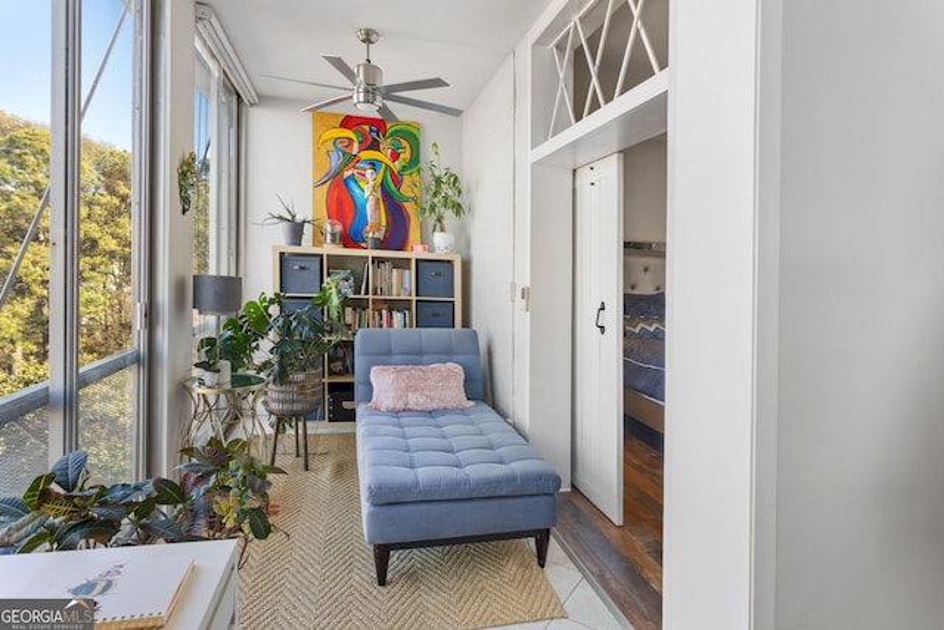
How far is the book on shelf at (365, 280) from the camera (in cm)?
414.5
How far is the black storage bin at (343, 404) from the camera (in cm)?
409.4
